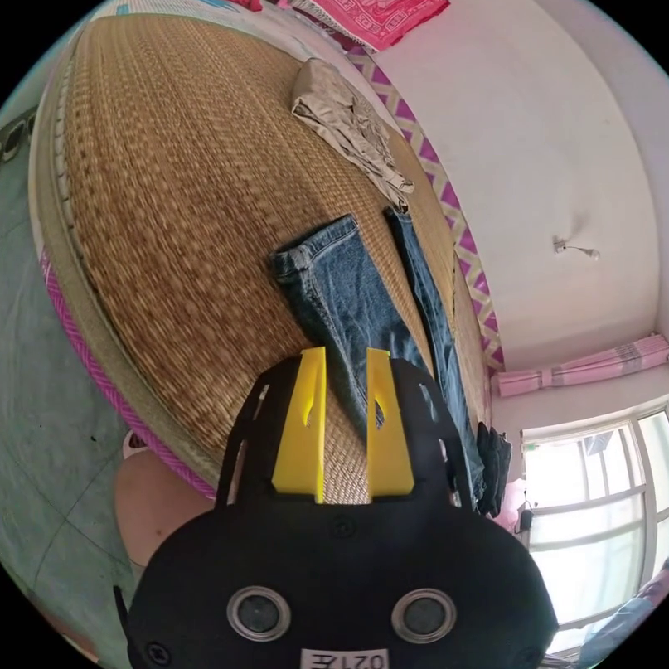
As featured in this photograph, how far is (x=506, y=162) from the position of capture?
1.378 metres

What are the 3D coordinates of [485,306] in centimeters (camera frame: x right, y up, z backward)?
(160.8, 32.2, -217.6)

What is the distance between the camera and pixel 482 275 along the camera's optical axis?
2.027m

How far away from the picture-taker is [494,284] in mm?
2026

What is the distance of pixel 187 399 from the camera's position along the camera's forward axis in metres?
0.138

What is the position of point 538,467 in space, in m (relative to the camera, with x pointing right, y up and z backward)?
(1.980, -1.283, -1.490)

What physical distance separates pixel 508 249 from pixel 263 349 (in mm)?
2489

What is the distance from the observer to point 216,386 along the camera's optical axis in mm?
157

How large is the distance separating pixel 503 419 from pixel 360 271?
8.711ft

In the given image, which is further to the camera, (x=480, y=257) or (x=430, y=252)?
(x=480, y=257)

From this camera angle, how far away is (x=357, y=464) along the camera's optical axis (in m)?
0.260

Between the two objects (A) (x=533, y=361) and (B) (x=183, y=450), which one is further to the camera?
(A) (x=533, y=361)

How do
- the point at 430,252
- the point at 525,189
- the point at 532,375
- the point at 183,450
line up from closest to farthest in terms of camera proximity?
the point at 183,450, the point at 430,252, the point at 525,189, the point at 532,375

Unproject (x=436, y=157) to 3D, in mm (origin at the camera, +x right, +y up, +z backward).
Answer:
(873, 1602, -1622)

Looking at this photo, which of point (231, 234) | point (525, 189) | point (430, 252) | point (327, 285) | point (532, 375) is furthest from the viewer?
point (532, 375)

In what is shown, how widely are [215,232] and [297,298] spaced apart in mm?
98

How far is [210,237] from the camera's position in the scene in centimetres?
17.6

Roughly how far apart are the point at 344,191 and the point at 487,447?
131.7cm

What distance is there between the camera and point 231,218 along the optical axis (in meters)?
0.195

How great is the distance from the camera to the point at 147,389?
0.124m

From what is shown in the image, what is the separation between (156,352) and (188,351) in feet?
0.077

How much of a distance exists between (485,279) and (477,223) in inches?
22.84

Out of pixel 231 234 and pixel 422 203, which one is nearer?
pixel 231 234
